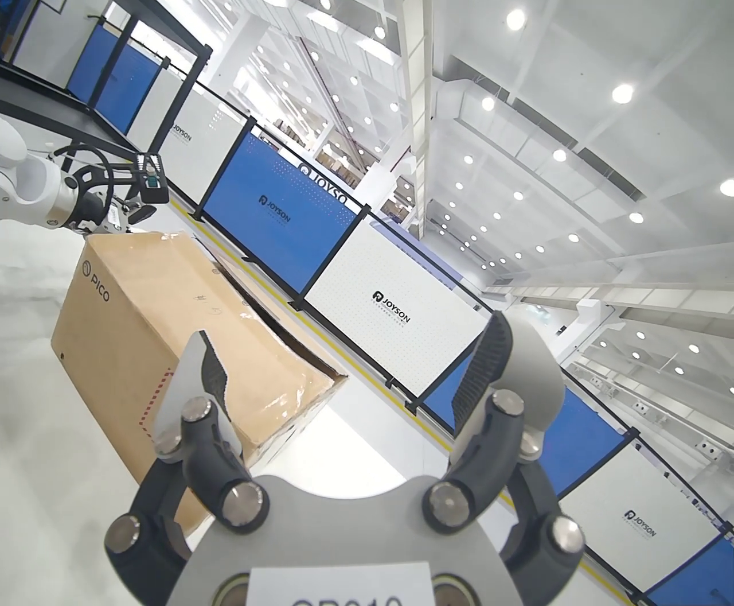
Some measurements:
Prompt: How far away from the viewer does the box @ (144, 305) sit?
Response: Approximately 0.27 m.

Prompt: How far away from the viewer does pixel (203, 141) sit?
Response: Approximately 2.69 m.

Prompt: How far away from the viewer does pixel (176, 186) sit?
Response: Approximately 2.81 m.

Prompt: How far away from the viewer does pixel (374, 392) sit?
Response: Approximately 2.22 m.

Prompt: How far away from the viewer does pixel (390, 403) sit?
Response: Approximately 2.24 m.

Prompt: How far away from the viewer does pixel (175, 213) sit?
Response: Approximately 2.41 m.

